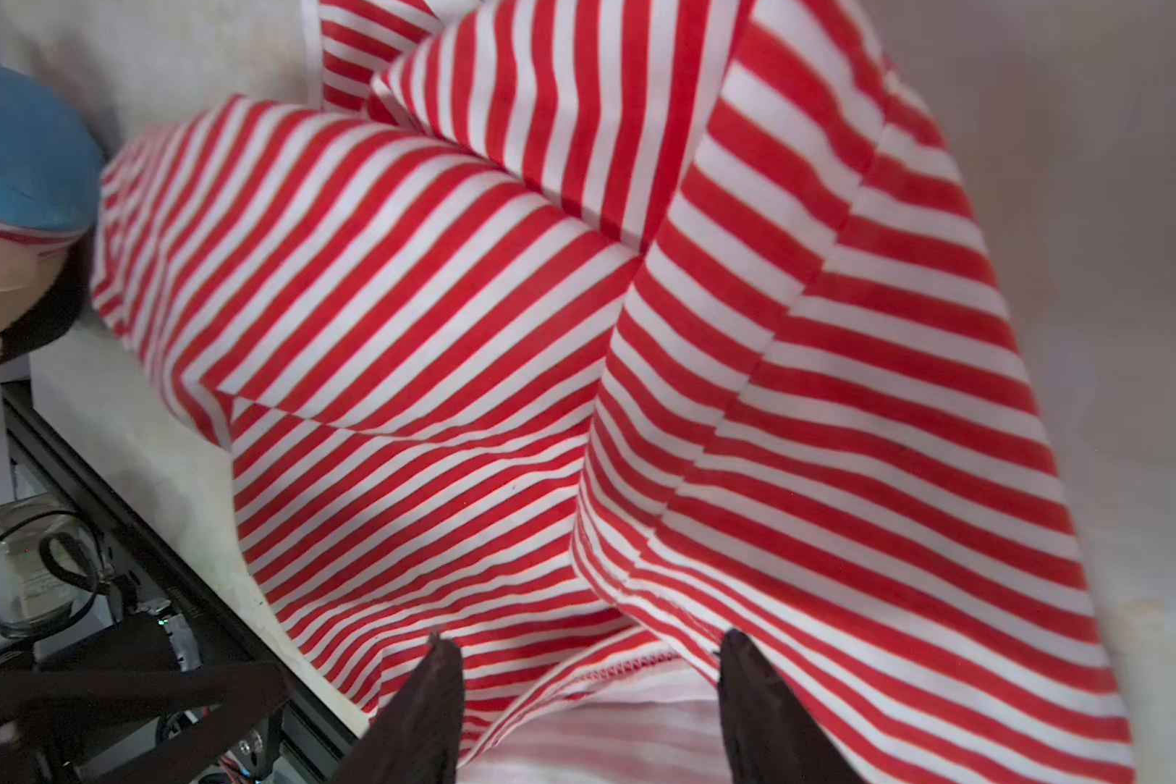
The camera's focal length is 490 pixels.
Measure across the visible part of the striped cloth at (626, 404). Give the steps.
Actual size ≈ 25.0 cm
Opposite edges: (168, 404), (1033, 404)
Size in pixels = 1033 − 168 = 865 px
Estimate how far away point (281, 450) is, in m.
0.190
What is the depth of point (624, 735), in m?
0.170
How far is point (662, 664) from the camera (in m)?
0.158
